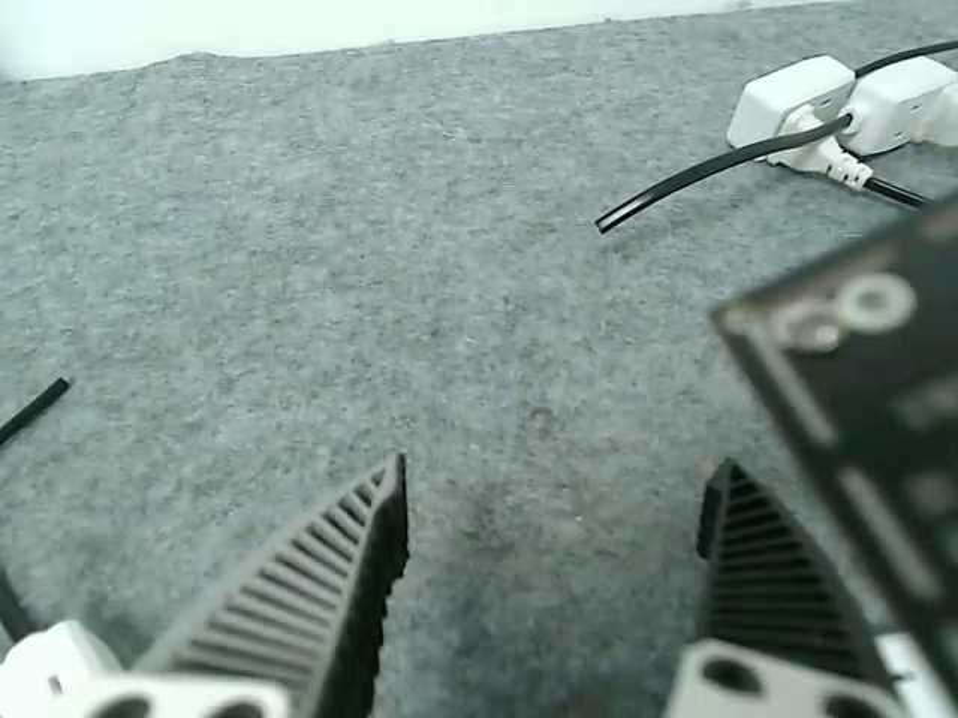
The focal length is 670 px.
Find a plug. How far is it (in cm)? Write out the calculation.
Pixel: (895, 103)
Edges: (890, 66), (904, 144)
Apparent size = √((904 - 890)² + (144 - 66)²) = 79 px
Physical size ≈ 3.3 cm
Depth = focal length × physical size / apparent size = 670 × 3.3 / 79 = 28.0 cm
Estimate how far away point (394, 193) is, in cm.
29.5
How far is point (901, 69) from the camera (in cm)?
28.1
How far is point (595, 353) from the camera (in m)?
0.229
